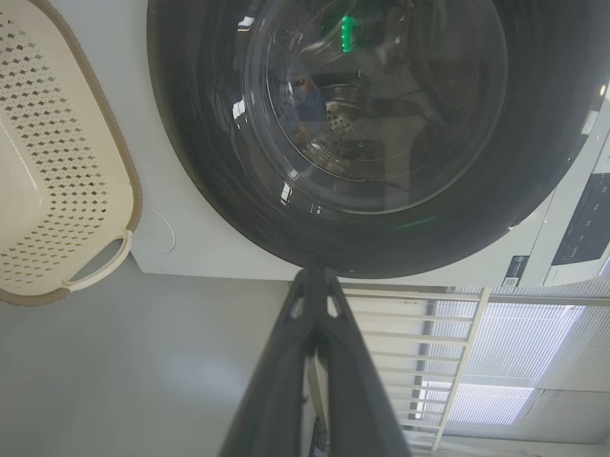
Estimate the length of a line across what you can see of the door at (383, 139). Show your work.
True span: about 44.8 cm
Edge pixels: (169, 139), (579, 139)
Apparent span = 579 - 169 = 410 px
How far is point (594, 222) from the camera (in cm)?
40.7
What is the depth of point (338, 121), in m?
0.404
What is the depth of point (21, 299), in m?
0.282
